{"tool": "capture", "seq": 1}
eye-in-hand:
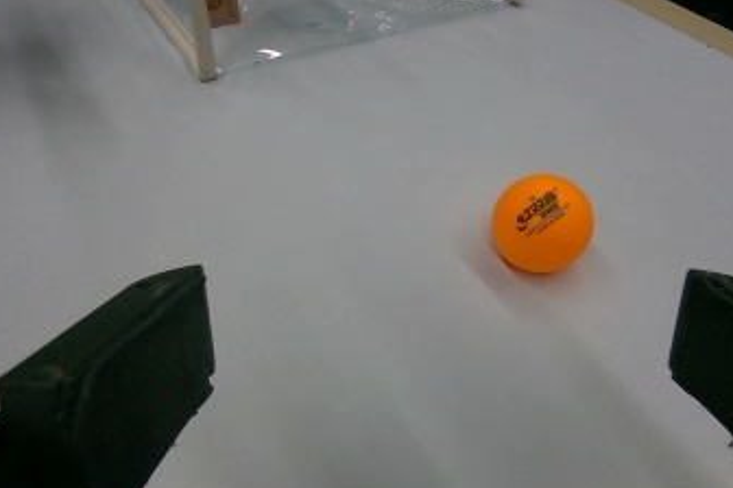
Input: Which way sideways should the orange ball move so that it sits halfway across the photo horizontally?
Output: left
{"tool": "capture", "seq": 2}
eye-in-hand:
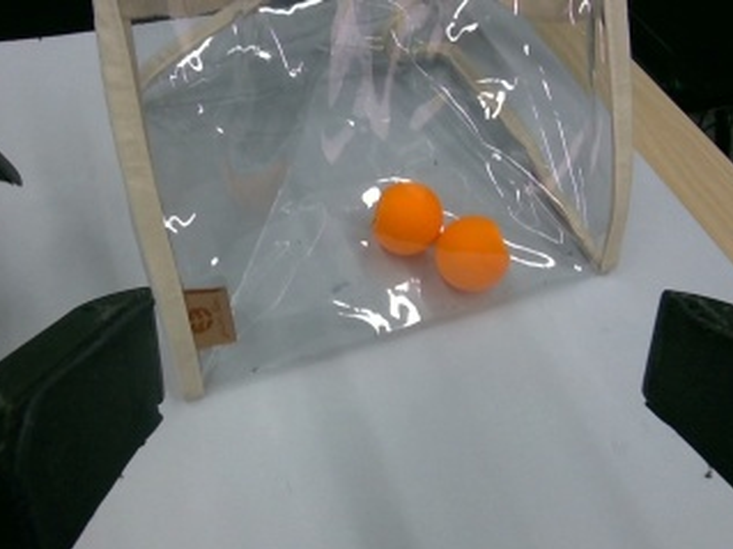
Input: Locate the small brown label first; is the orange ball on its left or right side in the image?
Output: right
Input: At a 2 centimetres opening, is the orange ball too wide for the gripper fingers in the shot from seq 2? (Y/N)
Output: Y
